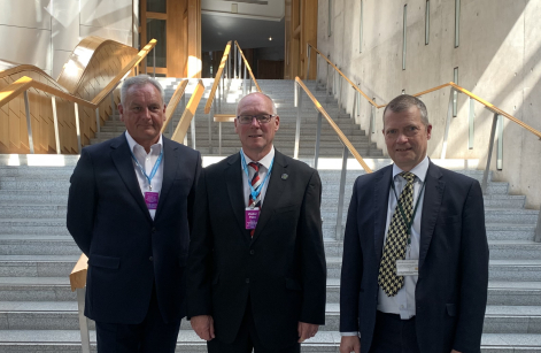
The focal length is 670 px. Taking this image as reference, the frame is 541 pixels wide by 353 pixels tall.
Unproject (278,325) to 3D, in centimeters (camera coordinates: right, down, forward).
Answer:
(3, 51, 228)

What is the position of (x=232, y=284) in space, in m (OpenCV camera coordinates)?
(-0.13, 0.37, 2.30)

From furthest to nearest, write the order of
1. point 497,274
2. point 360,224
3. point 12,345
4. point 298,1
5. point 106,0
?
point 298,1
point 106,0
point 497,274
point 12,345
point 360,224

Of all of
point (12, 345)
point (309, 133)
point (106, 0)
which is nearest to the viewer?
point (12, 345)

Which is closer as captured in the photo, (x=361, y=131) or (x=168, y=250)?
(x=168, y=250)

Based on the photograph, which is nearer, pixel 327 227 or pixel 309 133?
pixel 327 227

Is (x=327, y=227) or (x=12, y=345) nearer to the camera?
(x=12, y=345)

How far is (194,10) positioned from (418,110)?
17848 millimetres

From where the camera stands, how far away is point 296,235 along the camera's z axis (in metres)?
2.35

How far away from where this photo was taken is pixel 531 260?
5158 mm

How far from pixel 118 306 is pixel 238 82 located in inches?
459

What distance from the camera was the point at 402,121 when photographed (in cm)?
208

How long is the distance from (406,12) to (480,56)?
8.52 ft

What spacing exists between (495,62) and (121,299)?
5446mm

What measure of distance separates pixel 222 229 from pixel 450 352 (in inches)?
33.6

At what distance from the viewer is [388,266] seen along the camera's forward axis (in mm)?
2134

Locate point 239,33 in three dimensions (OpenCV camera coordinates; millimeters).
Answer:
(-1138, -5259, 25138)

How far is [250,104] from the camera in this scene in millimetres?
2324

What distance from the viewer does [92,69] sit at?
10368mm

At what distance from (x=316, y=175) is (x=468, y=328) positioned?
756mm

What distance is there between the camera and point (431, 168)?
216 cm

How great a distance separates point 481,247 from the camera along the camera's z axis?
6.77 feet

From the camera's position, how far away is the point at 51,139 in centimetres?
861
